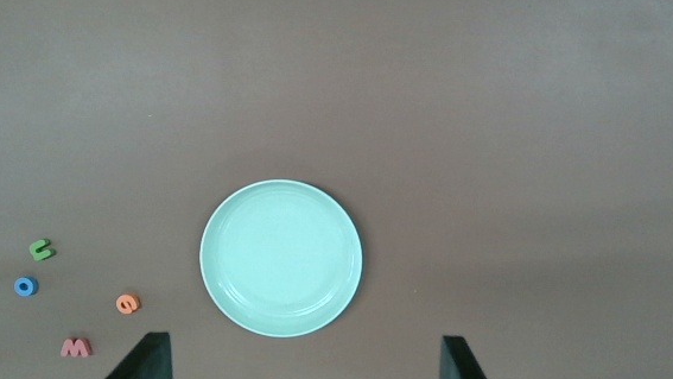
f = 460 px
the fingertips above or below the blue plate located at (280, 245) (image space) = below
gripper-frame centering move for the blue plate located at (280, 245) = 2.4 in left, then 2.8 in down
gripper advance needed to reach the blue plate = 16.1 in
